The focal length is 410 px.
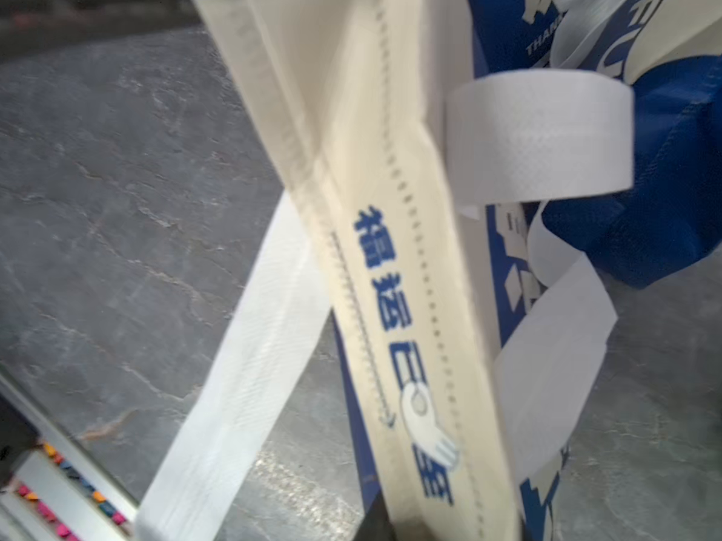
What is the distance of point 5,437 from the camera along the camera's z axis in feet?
1.226

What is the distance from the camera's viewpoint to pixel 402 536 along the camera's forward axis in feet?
0.250

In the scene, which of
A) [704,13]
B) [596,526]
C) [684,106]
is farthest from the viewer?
[596,526]

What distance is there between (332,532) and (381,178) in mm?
316

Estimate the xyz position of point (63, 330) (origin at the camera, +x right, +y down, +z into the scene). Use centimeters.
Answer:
(-24.0, 4.8, 39.2)

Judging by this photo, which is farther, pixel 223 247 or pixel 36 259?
pixel 36 259

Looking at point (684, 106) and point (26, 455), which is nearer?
point (684, 106)

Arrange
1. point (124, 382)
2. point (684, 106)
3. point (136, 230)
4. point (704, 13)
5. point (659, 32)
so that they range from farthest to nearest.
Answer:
point (136, 230) > point (124, 382) > point (684, 106) > point (659, 32) > point (704, 13)

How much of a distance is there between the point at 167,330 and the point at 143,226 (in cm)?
9.1

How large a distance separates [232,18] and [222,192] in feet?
1.142

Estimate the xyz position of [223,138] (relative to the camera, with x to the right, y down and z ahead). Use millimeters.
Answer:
(-119, -111, 405)

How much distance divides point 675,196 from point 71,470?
0.475 m

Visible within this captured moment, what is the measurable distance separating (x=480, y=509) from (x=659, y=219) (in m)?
0.252

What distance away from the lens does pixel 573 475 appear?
11.08 inches

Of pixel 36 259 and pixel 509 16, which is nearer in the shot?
pixel 509 16

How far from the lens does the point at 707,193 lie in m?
0.193

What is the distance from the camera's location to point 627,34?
0.572 ft

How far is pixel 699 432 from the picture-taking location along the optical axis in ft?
0.880

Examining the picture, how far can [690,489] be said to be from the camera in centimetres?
26.2

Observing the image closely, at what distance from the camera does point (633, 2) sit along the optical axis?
18.4cm

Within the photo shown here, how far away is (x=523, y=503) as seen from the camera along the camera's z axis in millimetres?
91

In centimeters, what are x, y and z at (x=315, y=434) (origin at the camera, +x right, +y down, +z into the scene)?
(-3.2, 12.0, 32.7)

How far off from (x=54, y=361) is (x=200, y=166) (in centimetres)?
19.1
